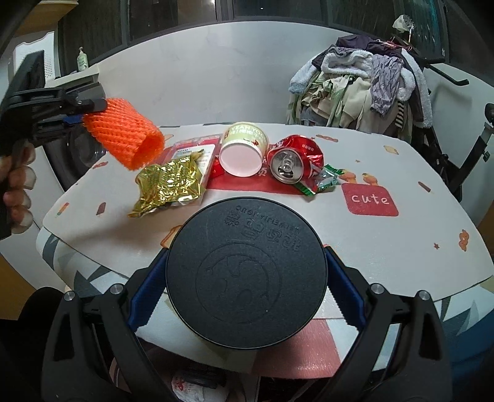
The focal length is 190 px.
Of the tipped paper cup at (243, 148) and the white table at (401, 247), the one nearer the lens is the white table.
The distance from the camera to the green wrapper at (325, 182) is 27.6 centimetres.
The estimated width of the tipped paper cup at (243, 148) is 7.2 centimetres.
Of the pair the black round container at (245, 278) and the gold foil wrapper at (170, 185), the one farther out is the gold foil wrapper.
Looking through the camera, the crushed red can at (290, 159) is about 26.3 centimetres away.
